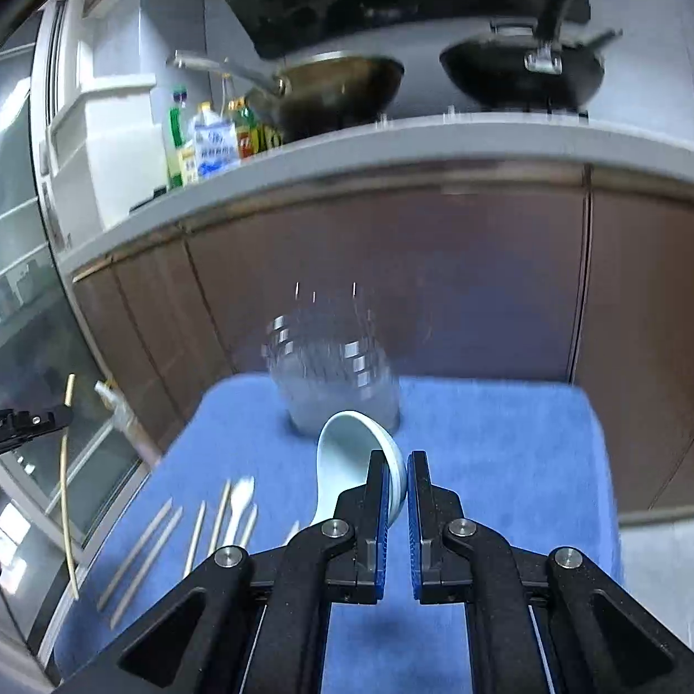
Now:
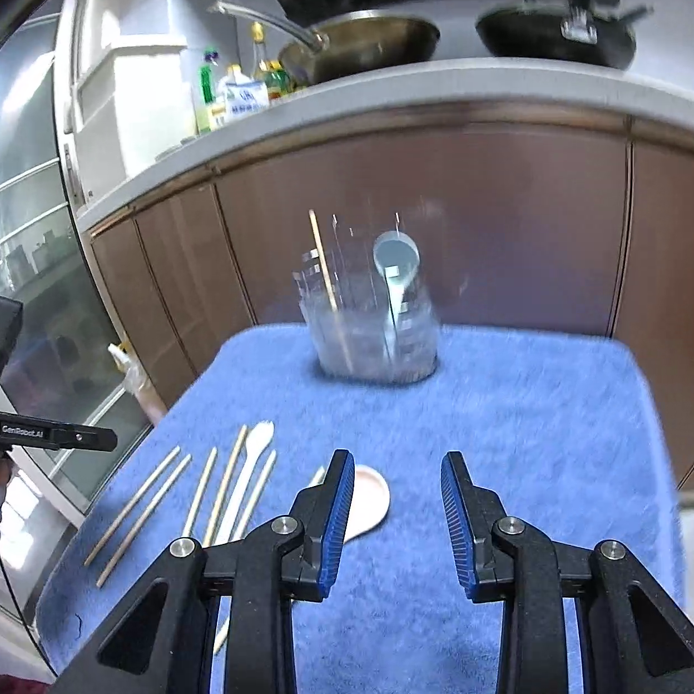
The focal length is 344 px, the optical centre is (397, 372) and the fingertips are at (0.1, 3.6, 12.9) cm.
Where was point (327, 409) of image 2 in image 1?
[301, 465]
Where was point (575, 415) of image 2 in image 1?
[529, 466]
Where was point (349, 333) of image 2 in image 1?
[316, 393]
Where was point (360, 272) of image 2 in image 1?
[324, 337]
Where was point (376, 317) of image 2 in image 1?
[341, 378]
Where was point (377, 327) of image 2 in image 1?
[342, 387]
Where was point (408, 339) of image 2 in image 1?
[370, 401]
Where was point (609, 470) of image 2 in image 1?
[556, 521]
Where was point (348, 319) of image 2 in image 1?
[315, 380]
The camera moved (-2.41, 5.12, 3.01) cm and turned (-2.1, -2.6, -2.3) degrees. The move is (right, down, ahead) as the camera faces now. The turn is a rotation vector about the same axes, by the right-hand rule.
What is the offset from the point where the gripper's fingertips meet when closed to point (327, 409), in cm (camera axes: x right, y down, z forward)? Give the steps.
Same point in image 1: (301, 465)
Lens distortion: too large to triangulate
Depth ≈ 35.9 cm
Right of the camera ≈ -7.4 cm
Down from the camera ≈ 4.0 cm
Offset = (right, down, depth) − fingertips = (-7.4, 4.0, 35.9) − (0.1, 3.6, 12.9) = (-7.5, 0.4, 23.0) cm
Would the fingertips close on that exact spot? no
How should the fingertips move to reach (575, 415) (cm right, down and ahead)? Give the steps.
Same point in image 1: (529, 466)
Lens distortion: too large to triangulate
Depth ≈ 29.8 cm
Right of the camera ≈ 17.2 cm
Down from the camera ≈ 4.2 cm
Offset = (right, down, depth) − fingertips = (17.2, 4.2, 29.8) − (0.1, 3.6, 12.9) = (17.1, 0.6, 16.9) cm
Would the fingertips close on that exact spot? no
